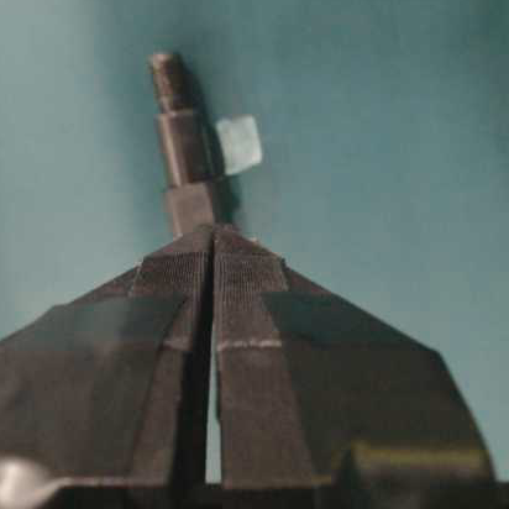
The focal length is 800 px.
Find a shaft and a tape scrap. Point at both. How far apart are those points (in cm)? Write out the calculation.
Shaft: at (180, 143), depth ≈ 23.7 cm
Tape scrap: at (241, 143), depth ≈ 24.8 cm
Offset in the image plane ≈ 1.8 cm
Depth offset = 24.8 - 23.7 = 1.1 cm
Total distance = √(offset in the image plane² + depth offset²) = √(1.8² + 1.1²) = 2.1 cm
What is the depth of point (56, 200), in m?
0.255
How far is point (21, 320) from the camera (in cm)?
26.4
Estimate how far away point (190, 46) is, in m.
0.244
